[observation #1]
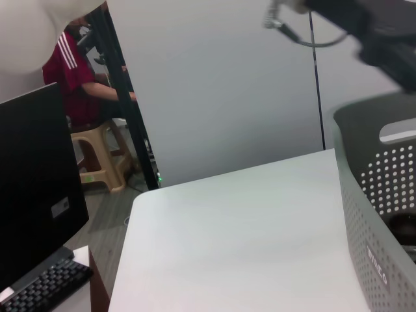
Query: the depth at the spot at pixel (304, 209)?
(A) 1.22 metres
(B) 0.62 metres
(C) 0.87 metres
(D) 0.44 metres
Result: B
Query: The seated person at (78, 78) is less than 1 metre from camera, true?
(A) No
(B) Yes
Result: A
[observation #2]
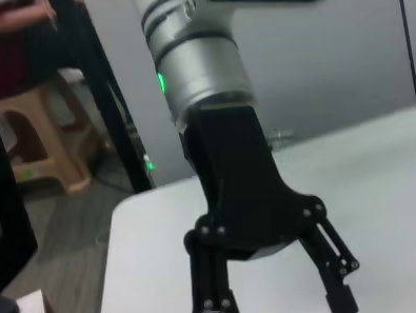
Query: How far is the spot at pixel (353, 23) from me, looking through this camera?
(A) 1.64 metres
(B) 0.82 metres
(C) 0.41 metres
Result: B
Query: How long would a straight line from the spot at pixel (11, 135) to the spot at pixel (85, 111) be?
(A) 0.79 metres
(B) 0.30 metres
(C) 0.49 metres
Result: B
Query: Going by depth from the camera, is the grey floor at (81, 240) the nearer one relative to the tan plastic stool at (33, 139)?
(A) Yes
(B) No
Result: A
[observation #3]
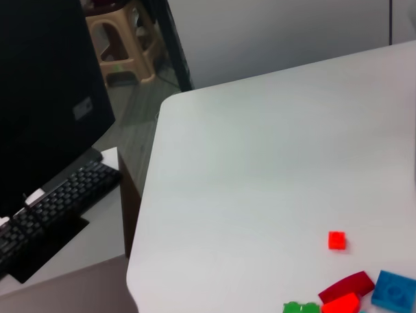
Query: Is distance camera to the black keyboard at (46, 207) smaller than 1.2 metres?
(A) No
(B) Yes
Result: B
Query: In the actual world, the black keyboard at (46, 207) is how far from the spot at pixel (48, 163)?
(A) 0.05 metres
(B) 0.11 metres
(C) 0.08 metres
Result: B
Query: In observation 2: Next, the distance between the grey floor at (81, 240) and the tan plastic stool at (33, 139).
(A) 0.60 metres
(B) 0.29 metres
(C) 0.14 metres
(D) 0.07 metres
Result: A
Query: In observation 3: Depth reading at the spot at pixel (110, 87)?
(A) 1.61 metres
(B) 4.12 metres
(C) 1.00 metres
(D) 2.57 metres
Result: D
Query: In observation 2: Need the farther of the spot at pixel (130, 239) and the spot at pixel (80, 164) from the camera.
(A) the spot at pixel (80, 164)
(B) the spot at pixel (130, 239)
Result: A
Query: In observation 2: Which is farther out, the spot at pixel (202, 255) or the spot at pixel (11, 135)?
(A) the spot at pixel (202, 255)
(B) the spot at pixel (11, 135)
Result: B
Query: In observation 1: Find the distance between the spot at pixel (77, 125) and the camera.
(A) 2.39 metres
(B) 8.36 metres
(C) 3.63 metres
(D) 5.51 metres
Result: A
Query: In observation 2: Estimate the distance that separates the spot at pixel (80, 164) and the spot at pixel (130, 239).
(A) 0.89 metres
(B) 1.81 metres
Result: B
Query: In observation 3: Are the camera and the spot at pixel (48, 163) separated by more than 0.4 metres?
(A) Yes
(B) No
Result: A
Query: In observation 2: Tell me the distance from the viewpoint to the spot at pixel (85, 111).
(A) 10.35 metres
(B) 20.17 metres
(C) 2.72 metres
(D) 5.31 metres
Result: C
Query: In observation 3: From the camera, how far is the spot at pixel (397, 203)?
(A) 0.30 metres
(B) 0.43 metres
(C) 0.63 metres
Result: B
